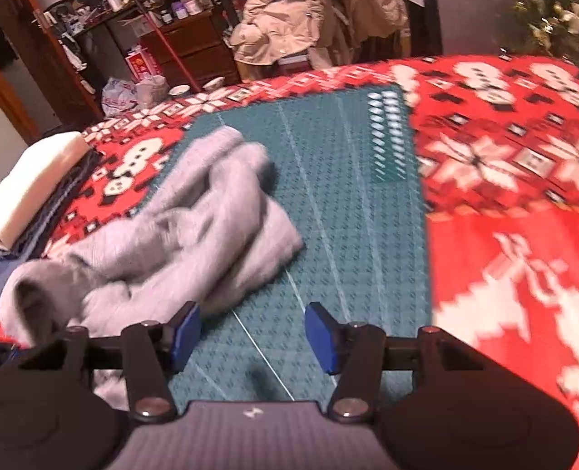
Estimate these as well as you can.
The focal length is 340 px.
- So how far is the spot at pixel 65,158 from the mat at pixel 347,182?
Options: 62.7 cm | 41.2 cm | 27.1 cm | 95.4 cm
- 41.2 cm
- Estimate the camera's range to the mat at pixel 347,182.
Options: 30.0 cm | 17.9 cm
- 30.0 cm
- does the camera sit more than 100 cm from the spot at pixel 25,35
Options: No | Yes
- Yes
